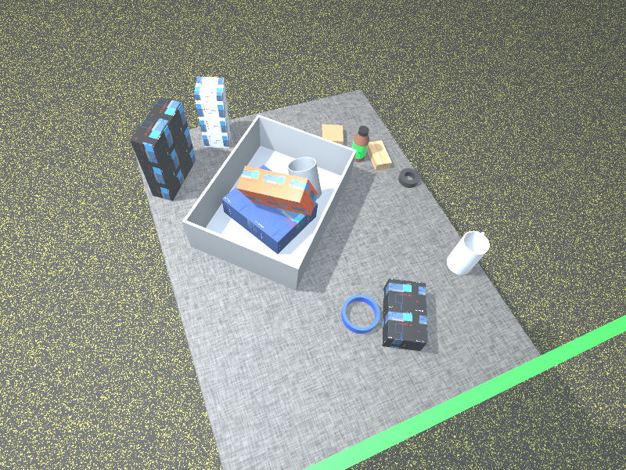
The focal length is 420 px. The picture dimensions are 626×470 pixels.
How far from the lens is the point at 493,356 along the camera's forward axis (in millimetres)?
1013

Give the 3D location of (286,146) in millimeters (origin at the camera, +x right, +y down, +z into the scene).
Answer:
(-78, -261, 1253)

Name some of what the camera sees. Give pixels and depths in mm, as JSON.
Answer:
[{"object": "box", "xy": [278, 190], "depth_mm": 991}, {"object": "mug", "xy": [465, 258], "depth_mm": 1051}, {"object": "bottle", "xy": [361, 143], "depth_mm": 1229}, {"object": "block", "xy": [379, 155], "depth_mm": 1282}]

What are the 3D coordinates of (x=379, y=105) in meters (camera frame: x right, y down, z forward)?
(0.376, -0.737, 2.407)

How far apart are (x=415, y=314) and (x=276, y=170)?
1.889ft

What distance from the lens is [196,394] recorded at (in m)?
1.539

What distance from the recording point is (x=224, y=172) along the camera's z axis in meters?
1.110

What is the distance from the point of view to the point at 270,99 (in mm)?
2365

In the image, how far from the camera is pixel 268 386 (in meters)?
0.937

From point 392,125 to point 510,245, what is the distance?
885 millimetres

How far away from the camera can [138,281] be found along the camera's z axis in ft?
5.732

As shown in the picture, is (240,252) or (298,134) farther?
(298,134)

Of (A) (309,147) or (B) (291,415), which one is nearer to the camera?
(B) (291,415)

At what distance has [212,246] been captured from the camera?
104.6 centimetres

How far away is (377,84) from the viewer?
250.0 centimetres

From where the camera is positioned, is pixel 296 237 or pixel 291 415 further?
pixel 296 237

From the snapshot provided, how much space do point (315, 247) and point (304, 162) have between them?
0.734 ft

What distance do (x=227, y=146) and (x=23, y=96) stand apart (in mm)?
1652
